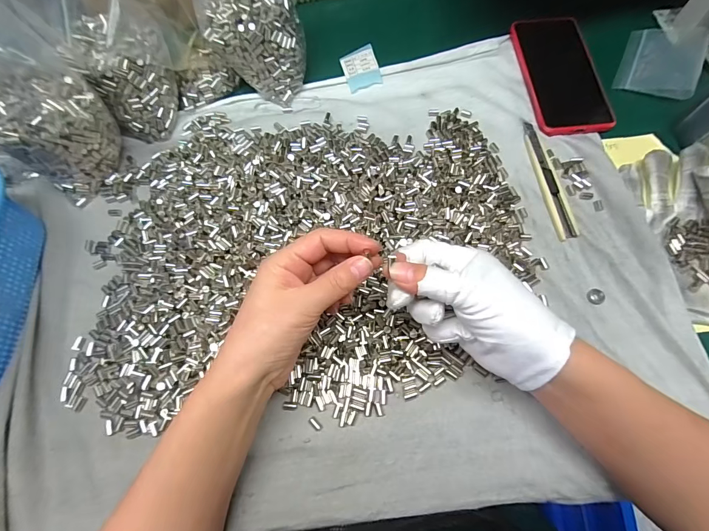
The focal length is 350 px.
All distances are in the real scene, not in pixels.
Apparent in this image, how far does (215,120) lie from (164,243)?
0.153 meters

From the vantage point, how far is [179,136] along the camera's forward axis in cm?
37.9

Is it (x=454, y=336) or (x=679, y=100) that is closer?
(x=454, y=336)

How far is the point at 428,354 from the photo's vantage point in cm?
29.2

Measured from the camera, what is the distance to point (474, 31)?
0.500m

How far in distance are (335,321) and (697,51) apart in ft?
1.567

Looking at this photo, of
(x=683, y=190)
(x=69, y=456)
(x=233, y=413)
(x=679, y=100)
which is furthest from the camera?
(x=679, y=100)

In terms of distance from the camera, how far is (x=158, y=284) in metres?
0.315

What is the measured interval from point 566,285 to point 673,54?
0.302 metres

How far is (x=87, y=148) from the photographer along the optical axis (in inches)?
12.71

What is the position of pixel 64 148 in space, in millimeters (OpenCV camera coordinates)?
(-255, -103, 309)

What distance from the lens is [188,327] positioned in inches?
11.75

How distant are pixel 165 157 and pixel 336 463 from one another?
34.1 cm

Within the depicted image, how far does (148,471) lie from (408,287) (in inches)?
7.88

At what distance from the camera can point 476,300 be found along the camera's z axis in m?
0.217

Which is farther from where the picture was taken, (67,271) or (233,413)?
(67,271)

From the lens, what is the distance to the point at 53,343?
0.998 feet

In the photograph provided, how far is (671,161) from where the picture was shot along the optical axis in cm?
33.6

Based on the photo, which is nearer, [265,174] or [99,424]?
[99,424]

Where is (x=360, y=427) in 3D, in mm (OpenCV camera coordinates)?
(5, 130, 280)

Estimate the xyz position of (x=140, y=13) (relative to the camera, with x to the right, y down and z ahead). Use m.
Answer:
(-0.202, -0.238, 0.331)

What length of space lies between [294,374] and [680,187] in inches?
15.58

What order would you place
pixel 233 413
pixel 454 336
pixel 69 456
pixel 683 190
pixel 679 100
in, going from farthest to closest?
1. pixel 679 100
2. pixel 683 190
3. pixel 69 456
4. pixel 454 336
5. pixel 233 413
